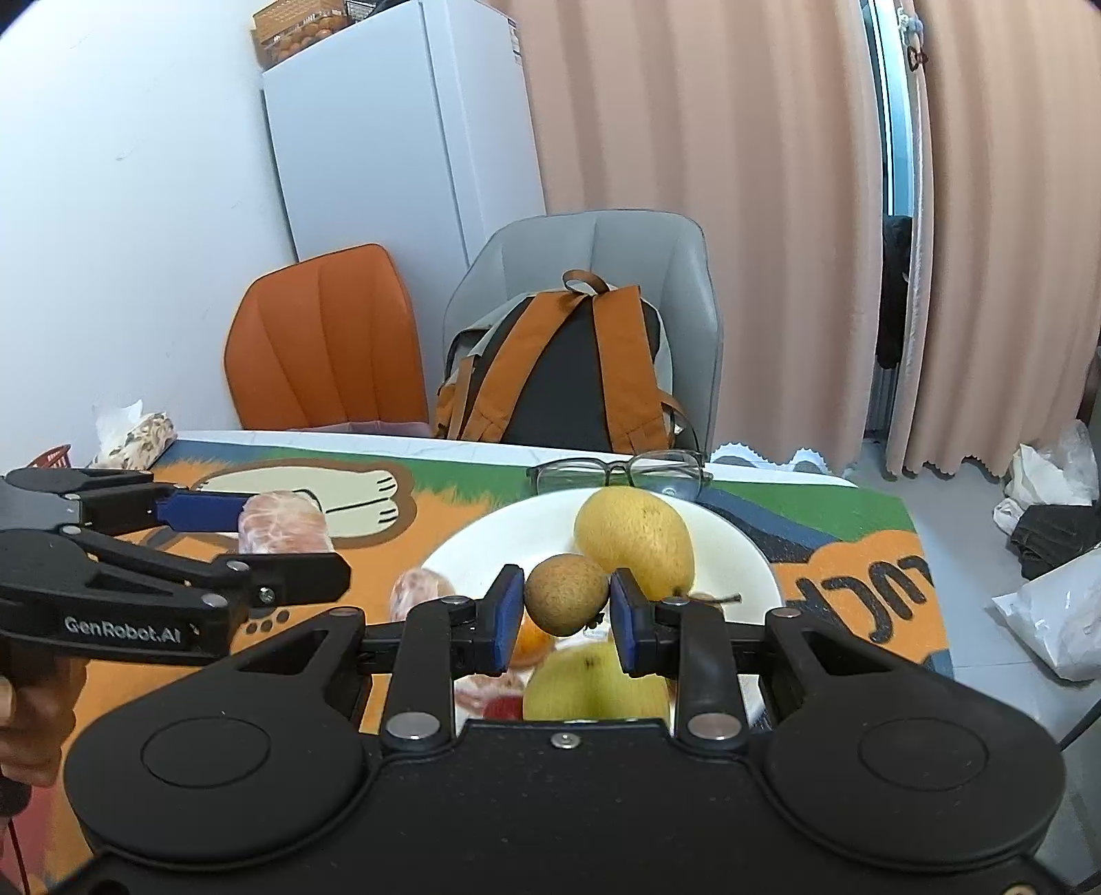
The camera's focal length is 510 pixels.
If the small brown round fruit at (566, 603) and the orange chair at (324, 331) swapped places, which one would move leftward in the picture, the small brown round fruit at (566, 603) or the orange chair at (324, 331)?
The small brown round fruit
After rotating the picture half a turn, is the orange chair at (324, 331) on the left or right of the small red fruit at (503, 708)?
Right
